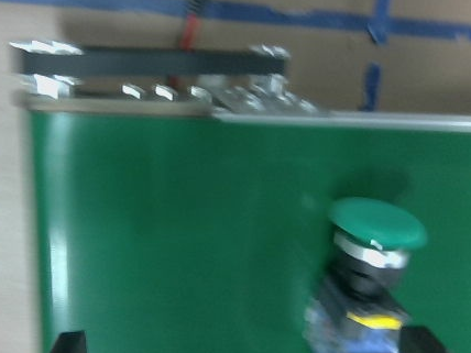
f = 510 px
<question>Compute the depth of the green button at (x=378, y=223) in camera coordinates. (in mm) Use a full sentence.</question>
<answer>From where the picture was taken, the green button at (x=378, y=223) is about 227 mm away.</answer>
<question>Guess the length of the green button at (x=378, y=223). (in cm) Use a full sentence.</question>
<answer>Measured end to end, the green button at (x=378, y=223) is approximately 4.4 cm.</answer>
